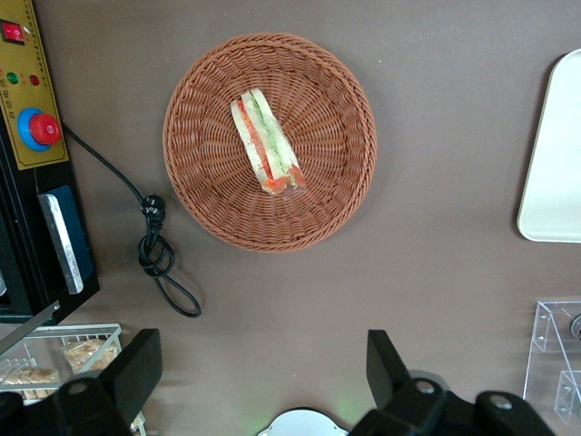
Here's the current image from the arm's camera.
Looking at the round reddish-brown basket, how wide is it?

The round reddish-brown basket: about 11.4 inches.

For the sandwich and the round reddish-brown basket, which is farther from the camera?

The round reddish-brown basket, by depth.

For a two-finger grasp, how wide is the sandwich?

That'd be about 2.1 inches.

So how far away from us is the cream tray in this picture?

The cream tray sits about 19.5 inches away.

